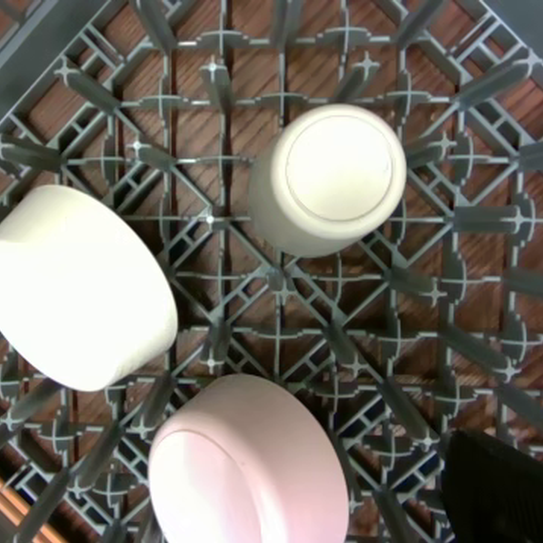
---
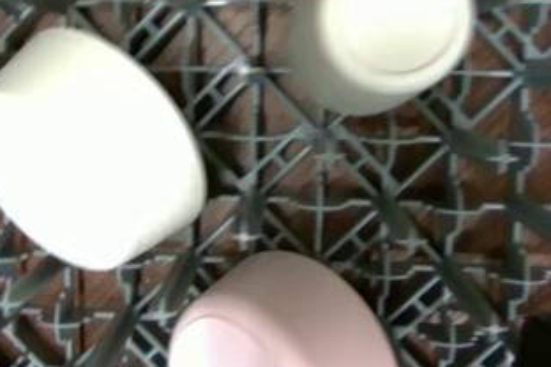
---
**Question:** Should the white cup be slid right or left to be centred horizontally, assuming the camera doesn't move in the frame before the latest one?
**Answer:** Right.

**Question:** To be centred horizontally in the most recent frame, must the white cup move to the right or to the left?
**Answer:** Right.

